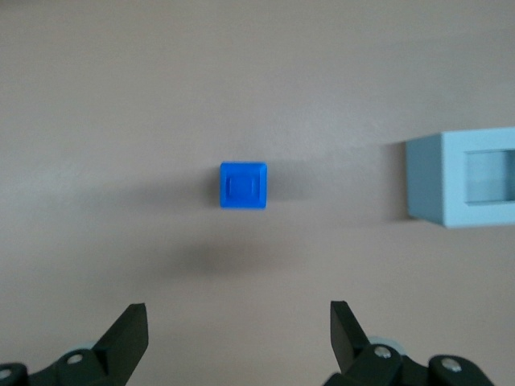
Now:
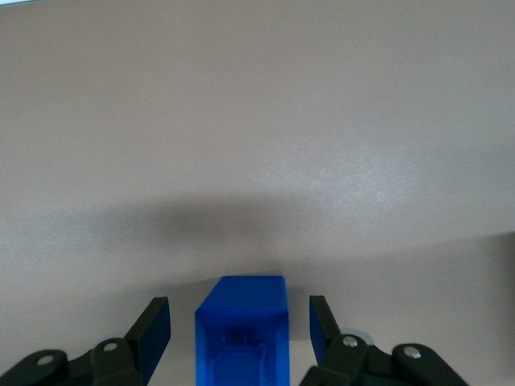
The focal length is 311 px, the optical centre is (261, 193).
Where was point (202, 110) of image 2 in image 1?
[221, 59]
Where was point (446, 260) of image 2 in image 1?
[360, 156]
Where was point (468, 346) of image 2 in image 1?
[368, 204]
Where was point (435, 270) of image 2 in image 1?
[354, 161]
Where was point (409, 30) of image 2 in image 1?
[351, 14]
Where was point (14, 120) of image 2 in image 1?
[101, 60]
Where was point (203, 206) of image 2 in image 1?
[221, 119]
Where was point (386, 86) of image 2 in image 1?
[334, 50]
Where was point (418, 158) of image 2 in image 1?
[350, 95]
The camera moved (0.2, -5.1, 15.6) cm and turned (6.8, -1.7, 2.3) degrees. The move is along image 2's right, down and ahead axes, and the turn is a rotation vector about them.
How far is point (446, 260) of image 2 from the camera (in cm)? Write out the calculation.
Match in image 1: (360, 156)
Lens distortion: small
Corrected for the turn = (360, 156) rotated by (-6.8, 1.7, -2.3) degrees = (369, 189)
Shift in x = 369 - 446 = -77 px
Pixels from centre = 369 - 261 = 108 px
Depth = (focal length * move right - pixels from centre * move ahead) / shift = (311 * 0.2 - 108 * 15.6) / (-77) = (62.2 - 1684.8) / (-77) = -1622.6 / (-77) = 21.1 cm
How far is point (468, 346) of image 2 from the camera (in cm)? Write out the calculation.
Match in image 1: (368, 204)
Lens distortion: small
Corrected for the turn = (368, 204) rotated by (-6.8, 1.7, -2.3) degrees = (381, 237)
Shift in y = 237 - 346 = -109 px
Pixels from centre = 237 - 193 = 44 px
Depth = (focal length * move down - pixels from centre * move ahead) / shift = (311 * (-5.1) - 44 * 15.6) / (-109) = (-1586.1 - 686.4) / (-109) = -2272.5 / (-109) = 20.8 cm
